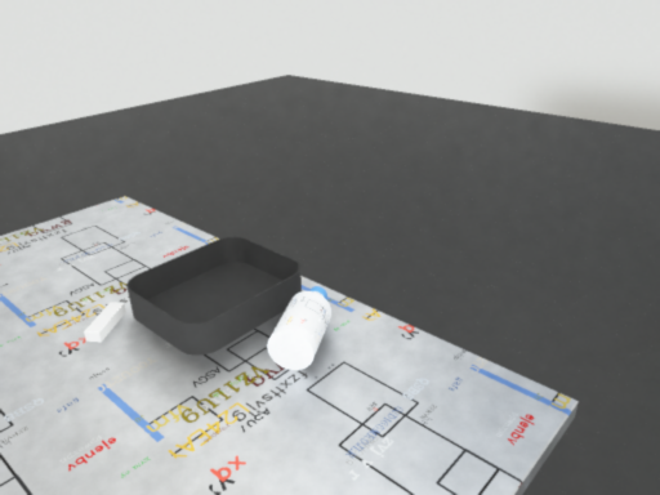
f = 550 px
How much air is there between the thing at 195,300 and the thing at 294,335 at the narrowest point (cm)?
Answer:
About 3.1 cm.
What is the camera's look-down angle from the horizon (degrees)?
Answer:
About 27 degrees.
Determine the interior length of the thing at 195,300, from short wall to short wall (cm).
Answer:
About 22.9 cm.
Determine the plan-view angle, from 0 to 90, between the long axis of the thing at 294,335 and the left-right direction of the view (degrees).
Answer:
About 76 degrees.
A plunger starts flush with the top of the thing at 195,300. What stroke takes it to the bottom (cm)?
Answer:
About 5.1 cm.
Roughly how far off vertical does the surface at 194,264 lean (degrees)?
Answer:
About 0 degrees.
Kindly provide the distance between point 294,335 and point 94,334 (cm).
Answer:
About 31.3 cm.
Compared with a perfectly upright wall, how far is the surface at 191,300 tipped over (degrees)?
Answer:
About 90 degrees.
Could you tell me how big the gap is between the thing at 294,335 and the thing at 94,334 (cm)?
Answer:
About 26.4 cm.
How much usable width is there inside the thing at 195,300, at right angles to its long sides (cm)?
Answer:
About 19.4 cm.
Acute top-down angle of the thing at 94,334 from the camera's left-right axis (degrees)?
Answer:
About 82 degrees.
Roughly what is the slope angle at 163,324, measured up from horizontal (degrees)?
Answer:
About 90 degrees.
